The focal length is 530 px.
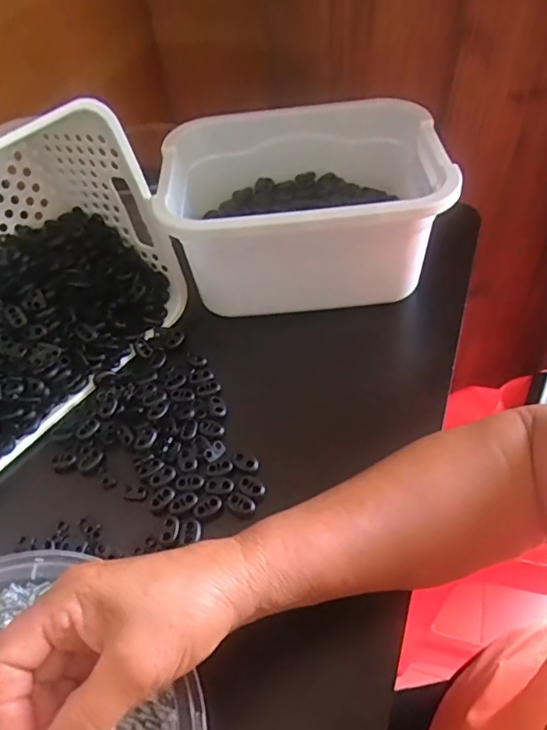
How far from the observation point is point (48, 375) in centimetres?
45.5

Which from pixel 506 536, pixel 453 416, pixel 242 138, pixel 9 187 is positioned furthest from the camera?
pixel 453 416

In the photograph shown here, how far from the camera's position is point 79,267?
1.591 ft

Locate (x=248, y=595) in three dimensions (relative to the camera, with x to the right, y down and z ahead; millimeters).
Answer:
(-12, 115, 266)

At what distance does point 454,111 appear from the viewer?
0.812 metres

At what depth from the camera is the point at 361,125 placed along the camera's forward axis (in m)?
0.532

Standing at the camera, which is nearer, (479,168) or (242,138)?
(242,138)

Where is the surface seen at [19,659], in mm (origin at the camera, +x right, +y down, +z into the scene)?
(-115, 133, 241)

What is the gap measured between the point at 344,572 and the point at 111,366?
28.9 centimetres

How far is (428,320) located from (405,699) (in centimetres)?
36.4

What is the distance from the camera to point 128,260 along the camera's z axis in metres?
0.517

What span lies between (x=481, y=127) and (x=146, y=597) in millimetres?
787

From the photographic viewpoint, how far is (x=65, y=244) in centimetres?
49.8

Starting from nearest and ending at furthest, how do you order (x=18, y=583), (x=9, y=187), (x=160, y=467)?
1. (x=18, y=583)
2. (x=160, y=467)
3. (x=9, y=187)

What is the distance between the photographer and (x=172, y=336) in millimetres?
504

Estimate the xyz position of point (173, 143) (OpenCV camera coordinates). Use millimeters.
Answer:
(-97, -213, 513)

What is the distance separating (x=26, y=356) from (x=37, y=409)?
4.7 cm

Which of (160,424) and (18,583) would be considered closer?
(18,583)

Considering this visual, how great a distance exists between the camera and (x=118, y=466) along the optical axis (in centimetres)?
41.9

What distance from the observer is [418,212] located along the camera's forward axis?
396 mm

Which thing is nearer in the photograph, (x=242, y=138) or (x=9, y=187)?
(x=9, y=187)

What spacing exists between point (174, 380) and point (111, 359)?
63 millimetres

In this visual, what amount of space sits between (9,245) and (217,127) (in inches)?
8.87
